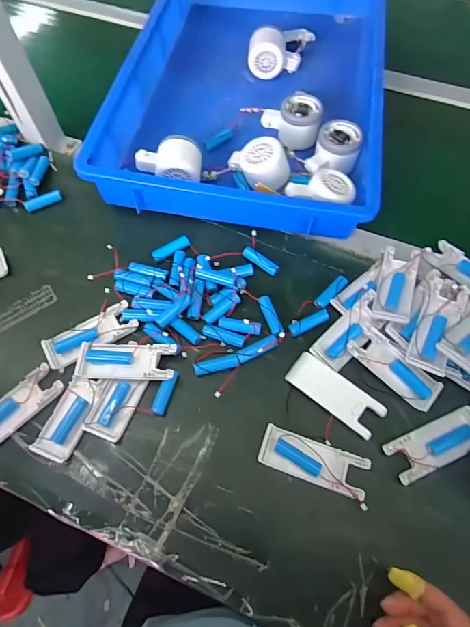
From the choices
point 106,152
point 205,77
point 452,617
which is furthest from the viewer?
point 205,77

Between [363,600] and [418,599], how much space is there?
0.159ft

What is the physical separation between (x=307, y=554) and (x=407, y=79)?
1007mm

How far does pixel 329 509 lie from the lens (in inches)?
14.60

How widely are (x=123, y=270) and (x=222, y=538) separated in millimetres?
317

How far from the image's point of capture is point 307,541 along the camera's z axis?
0.362m

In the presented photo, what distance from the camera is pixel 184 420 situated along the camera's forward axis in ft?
1.354

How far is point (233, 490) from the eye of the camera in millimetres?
381

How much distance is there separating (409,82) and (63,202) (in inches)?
32.91

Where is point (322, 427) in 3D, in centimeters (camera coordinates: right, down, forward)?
(9.2, 12.1, 40.4)

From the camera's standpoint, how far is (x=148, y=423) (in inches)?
16.20

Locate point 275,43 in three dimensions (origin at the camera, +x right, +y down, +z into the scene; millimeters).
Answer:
(65, -432, 612)

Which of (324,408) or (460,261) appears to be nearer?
(324,408)

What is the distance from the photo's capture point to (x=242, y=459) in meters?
0.392

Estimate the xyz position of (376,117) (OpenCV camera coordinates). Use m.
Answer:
(0.186, -0.258, 0.503)

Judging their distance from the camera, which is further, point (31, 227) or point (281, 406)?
point (31, 227)

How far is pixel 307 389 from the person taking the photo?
1.371ft

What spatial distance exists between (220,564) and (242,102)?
623 mm

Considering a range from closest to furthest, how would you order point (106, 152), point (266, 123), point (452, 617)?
point (452, 617) < point (106, 152) < point (266, 123)

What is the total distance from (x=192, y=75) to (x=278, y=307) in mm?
442

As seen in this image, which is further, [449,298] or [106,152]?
[106,152]

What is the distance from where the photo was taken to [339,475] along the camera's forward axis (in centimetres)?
38.1

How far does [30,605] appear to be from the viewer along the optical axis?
931 millimetres
